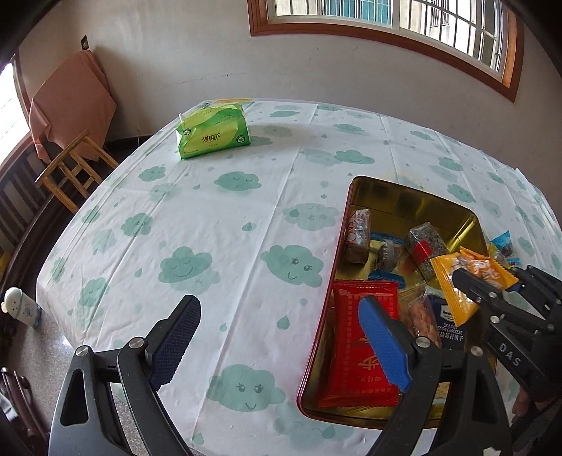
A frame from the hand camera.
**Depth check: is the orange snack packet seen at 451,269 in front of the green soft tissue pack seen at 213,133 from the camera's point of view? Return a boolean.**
True

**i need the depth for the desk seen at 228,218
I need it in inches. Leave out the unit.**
10.4

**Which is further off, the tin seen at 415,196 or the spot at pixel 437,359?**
tin seen at 415,196

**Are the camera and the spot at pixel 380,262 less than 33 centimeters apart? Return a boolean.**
True

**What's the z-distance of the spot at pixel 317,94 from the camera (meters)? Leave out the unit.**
0.992

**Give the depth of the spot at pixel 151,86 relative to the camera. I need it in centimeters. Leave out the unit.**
115.9

